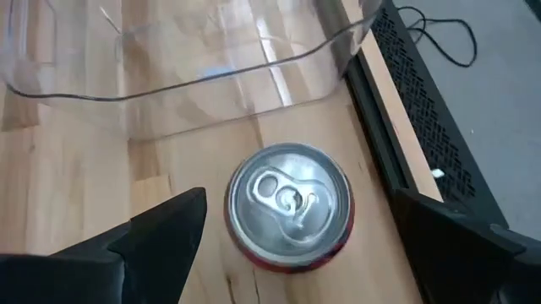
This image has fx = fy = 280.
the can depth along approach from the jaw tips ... 0.008 metres.
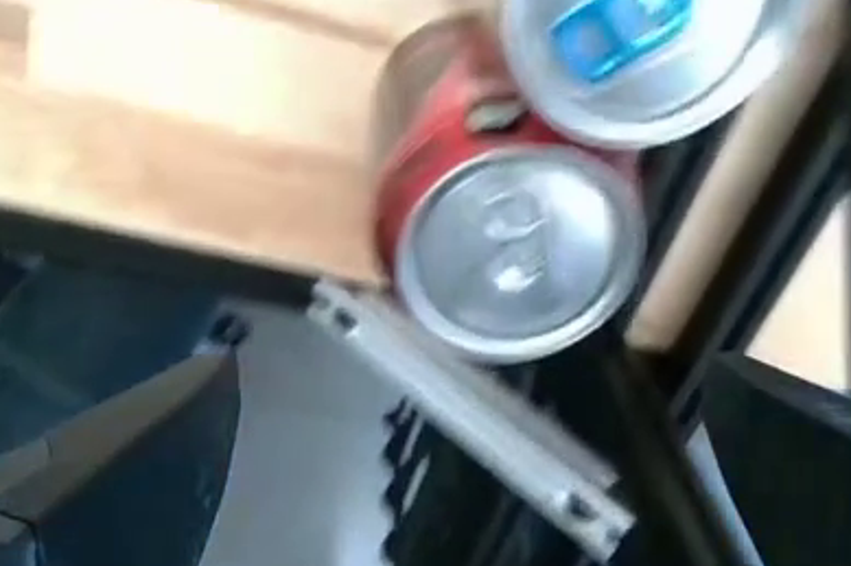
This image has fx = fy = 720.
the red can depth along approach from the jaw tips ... 0.055 metres.
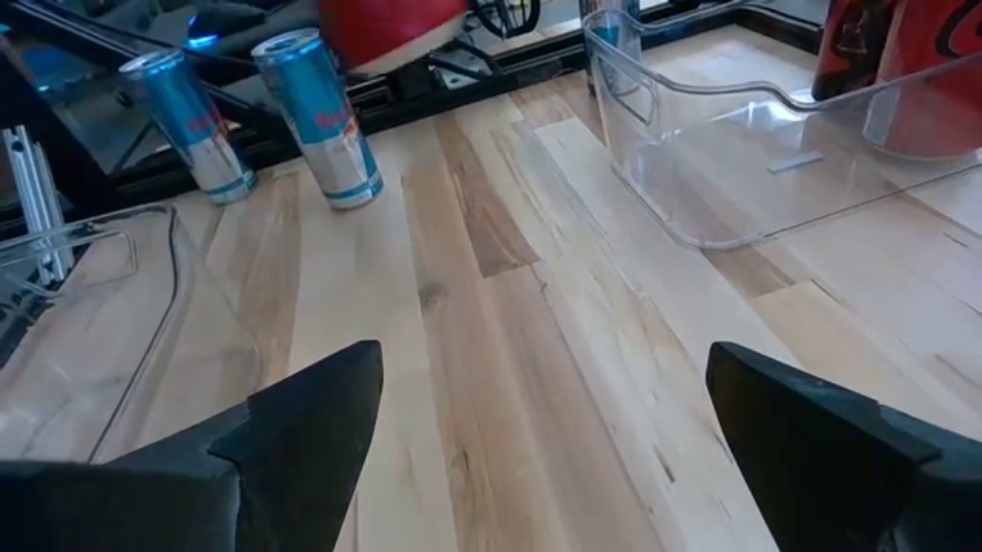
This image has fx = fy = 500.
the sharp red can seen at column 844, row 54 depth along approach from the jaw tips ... 0.281 metres.
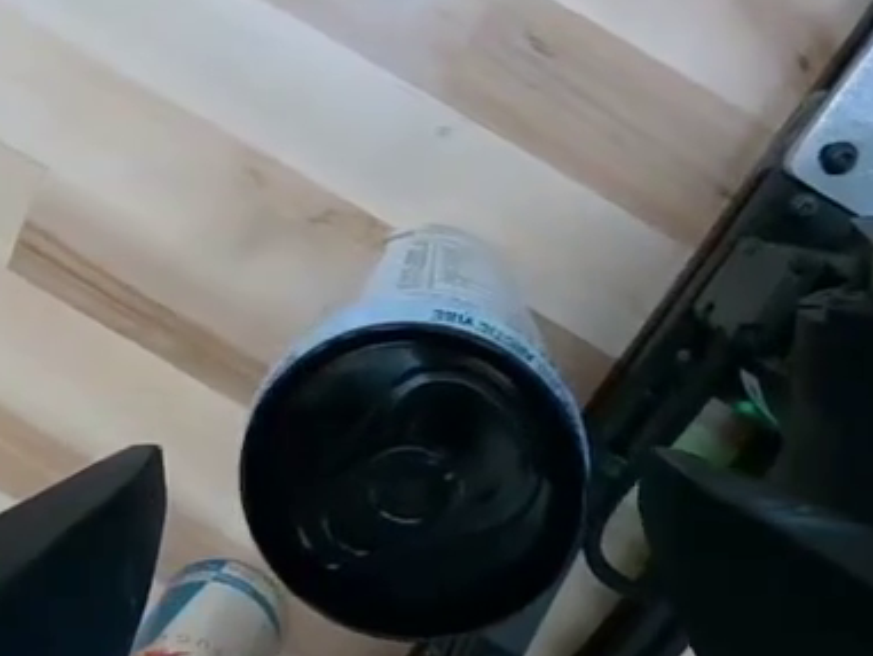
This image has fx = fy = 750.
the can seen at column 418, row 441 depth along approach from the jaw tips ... 0.006 metres.
